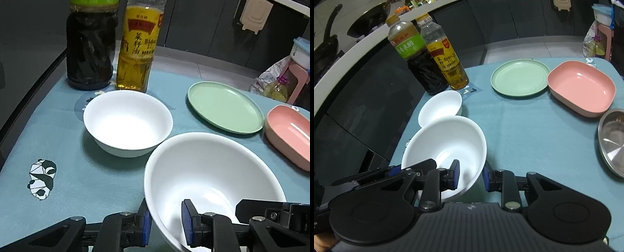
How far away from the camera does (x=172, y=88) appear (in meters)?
0.400

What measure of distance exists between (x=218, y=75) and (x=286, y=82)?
631mm

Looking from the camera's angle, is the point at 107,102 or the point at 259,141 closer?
the point at 107,102

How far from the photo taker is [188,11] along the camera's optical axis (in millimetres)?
1446

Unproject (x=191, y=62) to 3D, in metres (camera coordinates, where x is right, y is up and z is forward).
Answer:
(0.284, 0.507, 1.724)

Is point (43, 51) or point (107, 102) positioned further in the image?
point (43, 51)

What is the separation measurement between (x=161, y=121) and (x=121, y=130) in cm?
5.2

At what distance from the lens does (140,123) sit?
292 millimetres

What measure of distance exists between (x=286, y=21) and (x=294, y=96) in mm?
705

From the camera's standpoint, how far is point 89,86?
348 mm

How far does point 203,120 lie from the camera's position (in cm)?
34.7

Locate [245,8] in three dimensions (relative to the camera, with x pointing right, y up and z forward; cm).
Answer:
(59.6, 81.1, 128.4)

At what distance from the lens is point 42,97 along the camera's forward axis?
0.560 m

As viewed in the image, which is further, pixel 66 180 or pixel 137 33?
pixel 137 33

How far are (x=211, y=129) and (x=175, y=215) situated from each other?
0.192m

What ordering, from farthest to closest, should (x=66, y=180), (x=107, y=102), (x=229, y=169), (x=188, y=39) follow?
1. (x=188, y=39)
2. (x=107, y=102)
3. (x=66, y=180)
4. (x=229, y=169)

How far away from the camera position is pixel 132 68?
0.332 meters

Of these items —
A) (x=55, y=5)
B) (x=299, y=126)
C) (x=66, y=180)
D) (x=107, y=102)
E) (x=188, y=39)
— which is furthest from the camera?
(x=188, y=39)

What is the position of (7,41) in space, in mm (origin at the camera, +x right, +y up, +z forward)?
(-277, 168, 335)

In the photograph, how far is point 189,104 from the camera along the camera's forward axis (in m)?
0.372

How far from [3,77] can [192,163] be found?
385mm

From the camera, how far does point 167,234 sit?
0.378 ft

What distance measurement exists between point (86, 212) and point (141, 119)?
139 mm
